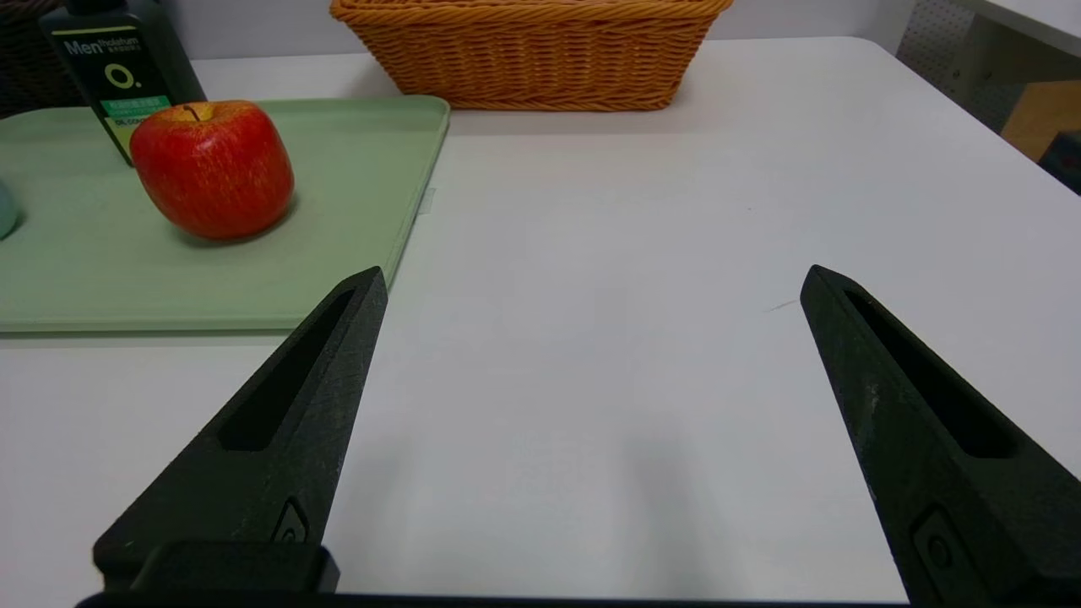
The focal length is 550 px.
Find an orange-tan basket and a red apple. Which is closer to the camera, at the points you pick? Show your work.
Orange-tan basket: pixel (486, 53), depth ≈ 40.7 cm
Red apple: pixel (208, 150), depth ≈ 28.1 cm
Comparison: 28.1 < 40.7
Answer: red apple
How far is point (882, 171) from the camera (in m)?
0.354
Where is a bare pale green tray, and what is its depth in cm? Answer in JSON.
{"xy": [106, 271], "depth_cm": 30.8}
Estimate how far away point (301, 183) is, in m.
0.372
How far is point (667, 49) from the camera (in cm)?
38.7
